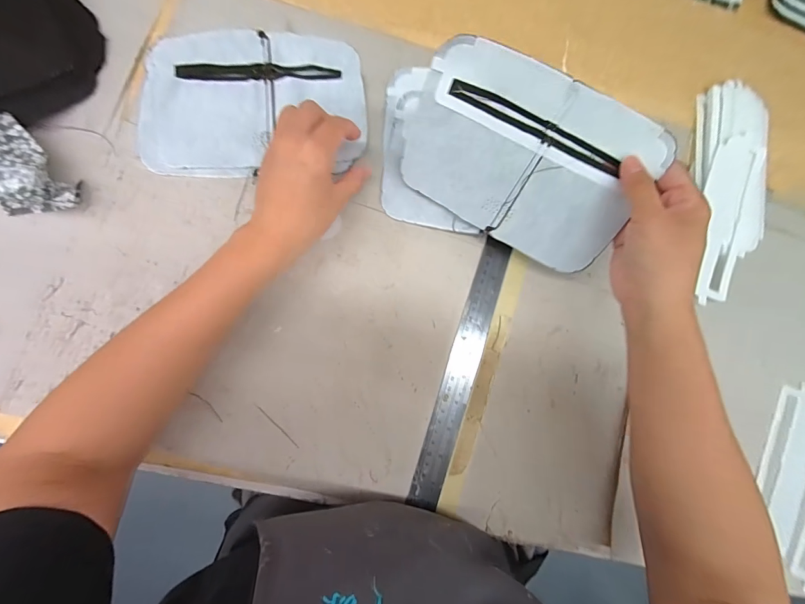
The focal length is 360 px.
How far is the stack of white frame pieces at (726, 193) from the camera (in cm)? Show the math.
Endpoints: (732, 80), (723, 301)
Physical span: about 24.0 cm
Span in pixels = sqrt((732 - 723)^2 + (301 - 80)^2) = 221 px
Depth = focal length * physical span / span in pixels = 360 * 24.0 / 221 = 39.1 cm
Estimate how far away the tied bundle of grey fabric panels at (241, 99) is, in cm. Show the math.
Endpoints: (139, 106), (366, 106)
Physical span: about 22.0 cm
Span in pixels = 366 - 139 = 227 px
Depth = focal length * physical span / span in pixels = 360 * 22.0 / 227 = 34.9 cm
